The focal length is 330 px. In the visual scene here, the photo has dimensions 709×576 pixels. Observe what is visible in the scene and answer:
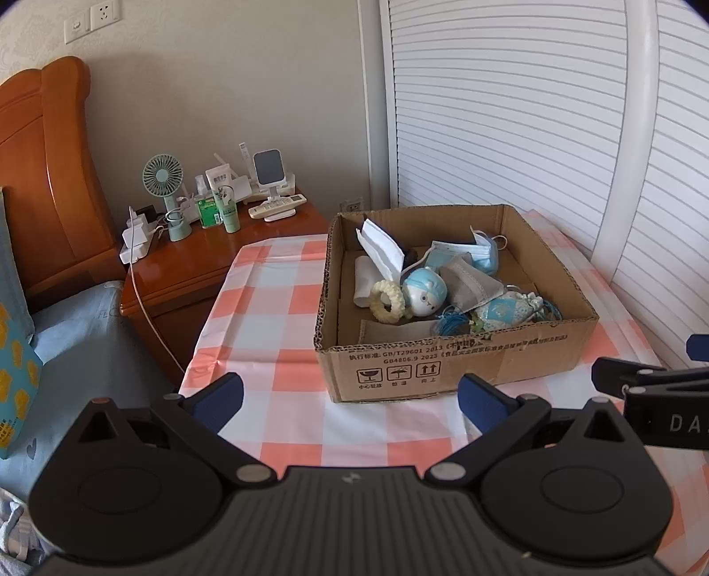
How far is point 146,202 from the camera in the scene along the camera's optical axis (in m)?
0.813

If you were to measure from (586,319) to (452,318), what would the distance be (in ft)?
0.436

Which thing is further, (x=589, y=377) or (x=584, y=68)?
(x=584, y=68)

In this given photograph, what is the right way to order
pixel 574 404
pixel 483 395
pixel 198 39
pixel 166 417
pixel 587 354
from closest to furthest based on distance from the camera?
1. pixel 166 417
2. pixel 483 395
3. pixel 574 404
4. pixel 587 354
5. pixel 198 39

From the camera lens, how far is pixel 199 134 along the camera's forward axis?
78.1cm

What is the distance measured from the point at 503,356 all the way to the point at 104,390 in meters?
0.588

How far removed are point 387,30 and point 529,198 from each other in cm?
66.4

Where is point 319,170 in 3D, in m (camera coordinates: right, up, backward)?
(-0.101, 0.410, -1.004)

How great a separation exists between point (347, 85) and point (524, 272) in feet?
2.658

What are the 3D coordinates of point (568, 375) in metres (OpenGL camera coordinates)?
(0.228, -0.081, -0.286)

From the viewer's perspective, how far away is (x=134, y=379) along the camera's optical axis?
53.4 centimetres

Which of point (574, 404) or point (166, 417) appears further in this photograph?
point (574, 404)

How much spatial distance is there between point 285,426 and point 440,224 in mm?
336

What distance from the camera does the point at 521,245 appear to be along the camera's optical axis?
40.2cm

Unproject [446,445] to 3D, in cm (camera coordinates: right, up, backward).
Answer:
(8.2, -12.7, -25.6)

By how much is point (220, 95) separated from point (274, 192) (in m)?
0.346

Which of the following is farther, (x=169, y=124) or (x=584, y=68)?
(x=169, y=124)

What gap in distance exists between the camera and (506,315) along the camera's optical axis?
31.0cm

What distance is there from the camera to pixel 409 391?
28.6cm

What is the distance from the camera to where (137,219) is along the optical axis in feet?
2.195

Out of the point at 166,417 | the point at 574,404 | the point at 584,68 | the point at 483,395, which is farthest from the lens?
the point at 584,68

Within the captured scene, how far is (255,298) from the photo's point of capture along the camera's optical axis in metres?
0.430

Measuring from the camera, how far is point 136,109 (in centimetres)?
64.9
